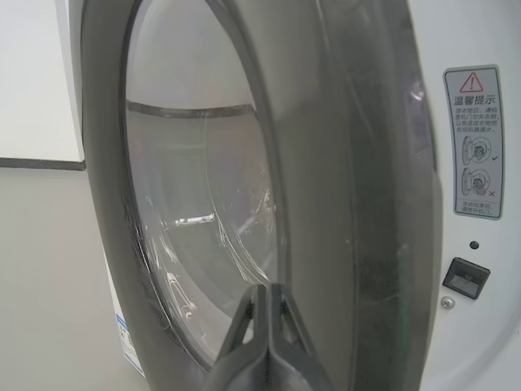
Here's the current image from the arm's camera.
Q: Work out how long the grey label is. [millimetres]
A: 81 millimetres.
